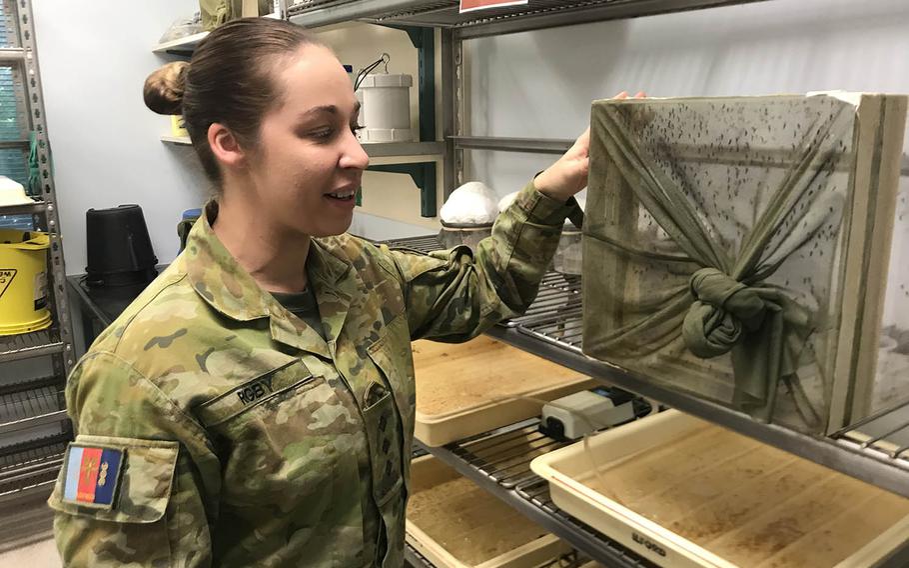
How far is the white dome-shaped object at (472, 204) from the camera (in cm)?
154.8
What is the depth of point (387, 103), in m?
2.018
